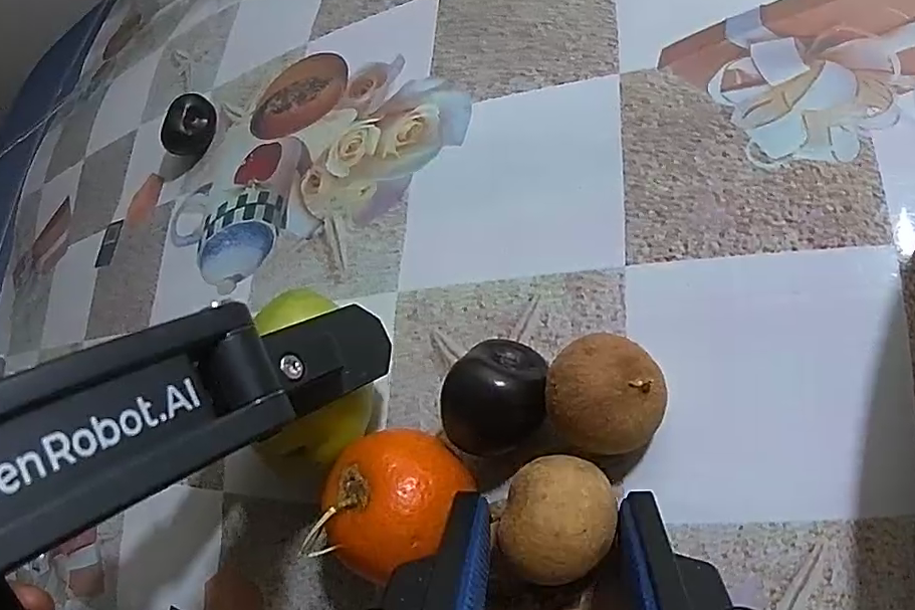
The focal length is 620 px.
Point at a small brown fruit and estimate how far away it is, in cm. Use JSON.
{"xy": [608, 389], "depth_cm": 12.3}
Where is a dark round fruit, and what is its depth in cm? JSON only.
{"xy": [490, 403], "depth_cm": 13.2}
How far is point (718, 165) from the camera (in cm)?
14.9
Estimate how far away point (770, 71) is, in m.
0.149
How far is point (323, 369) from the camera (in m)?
0.124
